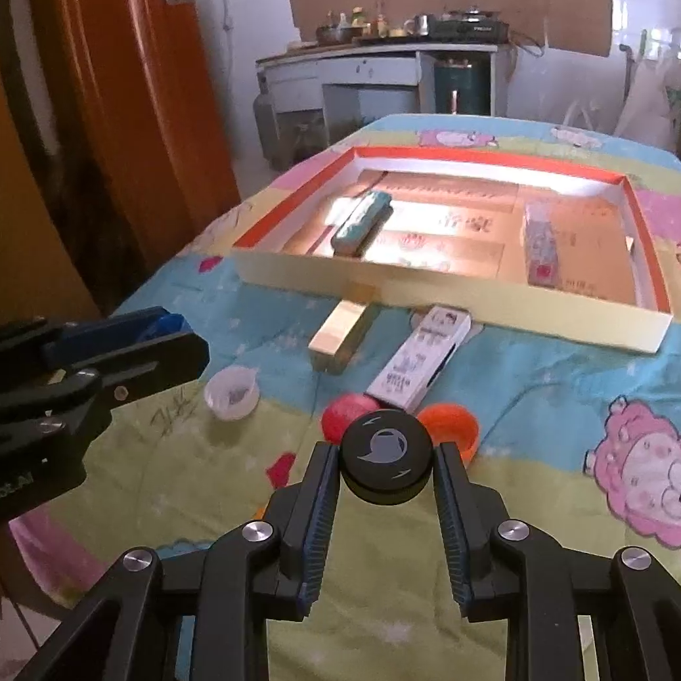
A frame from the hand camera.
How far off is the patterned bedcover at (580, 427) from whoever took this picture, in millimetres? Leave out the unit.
184
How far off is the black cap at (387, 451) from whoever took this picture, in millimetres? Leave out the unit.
120
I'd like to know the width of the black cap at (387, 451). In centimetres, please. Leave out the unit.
2.8
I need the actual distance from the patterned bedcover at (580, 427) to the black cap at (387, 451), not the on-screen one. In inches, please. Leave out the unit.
4.5
